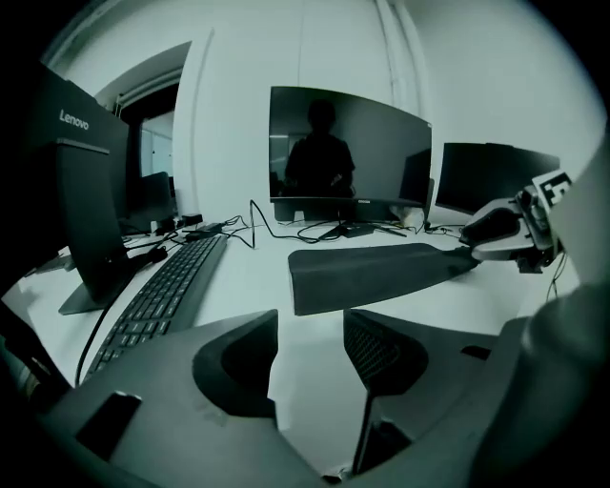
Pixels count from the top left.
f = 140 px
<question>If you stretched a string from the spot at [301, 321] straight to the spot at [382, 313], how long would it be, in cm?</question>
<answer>~10.9 centimetres</answer>
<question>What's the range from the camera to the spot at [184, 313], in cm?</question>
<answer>~13.9 centimetres</answer>
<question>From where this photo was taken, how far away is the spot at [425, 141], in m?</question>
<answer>~0.401 metres</answer>
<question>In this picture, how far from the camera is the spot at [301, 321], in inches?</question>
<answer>~6.4 inches</answer>
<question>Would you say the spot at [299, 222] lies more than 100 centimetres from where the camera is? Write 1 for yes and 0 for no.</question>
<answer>0</answer>
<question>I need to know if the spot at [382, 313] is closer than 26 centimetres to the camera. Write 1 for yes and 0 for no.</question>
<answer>1</answer>
